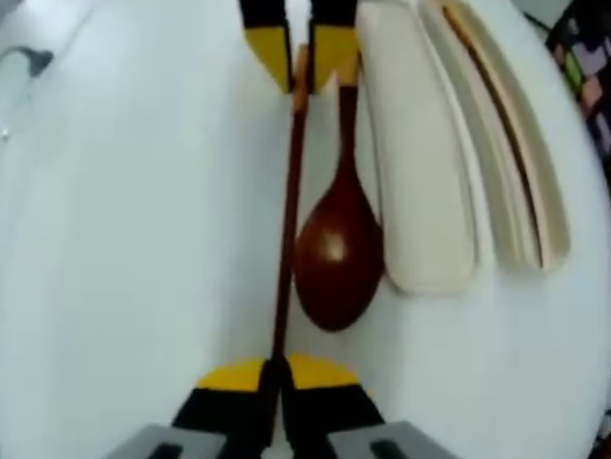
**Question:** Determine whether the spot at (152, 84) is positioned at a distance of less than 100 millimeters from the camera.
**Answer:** No

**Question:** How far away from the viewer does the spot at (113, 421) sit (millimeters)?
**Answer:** 105

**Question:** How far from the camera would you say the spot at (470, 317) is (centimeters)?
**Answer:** 12.6

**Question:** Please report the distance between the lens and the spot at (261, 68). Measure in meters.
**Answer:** 0.160

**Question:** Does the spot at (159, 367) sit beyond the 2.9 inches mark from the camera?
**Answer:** Yes

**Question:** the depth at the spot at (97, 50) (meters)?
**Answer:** 0.173

